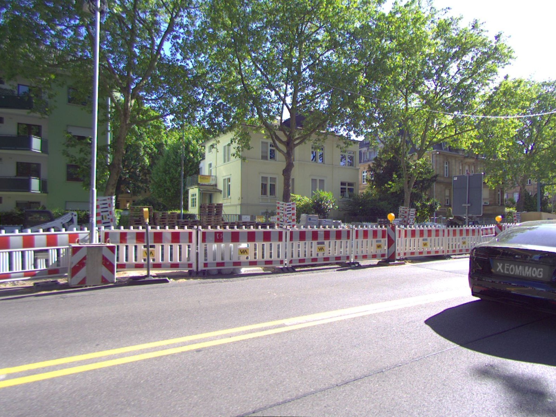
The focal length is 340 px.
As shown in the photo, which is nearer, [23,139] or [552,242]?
[552,242]

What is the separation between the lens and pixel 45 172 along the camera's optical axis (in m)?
25.6

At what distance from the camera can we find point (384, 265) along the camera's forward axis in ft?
31.4

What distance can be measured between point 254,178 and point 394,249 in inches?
966

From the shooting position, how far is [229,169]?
35140mm

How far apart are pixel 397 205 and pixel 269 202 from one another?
14.8 metres

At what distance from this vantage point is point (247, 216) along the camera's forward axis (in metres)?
27.2

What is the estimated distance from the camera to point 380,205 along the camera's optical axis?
114ft

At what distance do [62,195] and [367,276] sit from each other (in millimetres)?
25275

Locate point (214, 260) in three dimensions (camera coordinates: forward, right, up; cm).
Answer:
(800, -150, -117)

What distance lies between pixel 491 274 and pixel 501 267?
0.15 meters

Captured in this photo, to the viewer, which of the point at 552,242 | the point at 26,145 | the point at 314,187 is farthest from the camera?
the point at 314,187

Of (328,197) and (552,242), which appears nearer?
(552,242)

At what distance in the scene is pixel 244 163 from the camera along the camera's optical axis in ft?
110

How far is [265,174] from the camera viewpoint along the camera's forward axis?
3486cm

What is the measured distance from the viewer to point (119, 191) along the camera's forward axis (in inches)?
2957

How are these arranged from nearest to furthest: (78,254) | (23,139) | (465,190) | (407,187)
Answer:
1. (78,254)
2. (465,190)
3. (23,139)
4. (407,187)

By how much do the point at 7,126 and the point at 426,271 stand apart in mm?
29142

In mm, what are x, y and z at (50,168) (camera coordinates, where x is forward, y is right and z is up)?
(24914, -16678, 2805)

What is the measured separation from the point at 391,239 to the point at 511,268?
5764mm

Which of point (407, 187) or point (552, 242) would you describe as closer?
point (552, 242)

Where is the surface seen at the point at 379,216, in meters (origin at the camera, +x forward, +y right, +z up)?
(29.94, 8.87, -0.67)

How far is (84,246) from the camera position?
259 inches
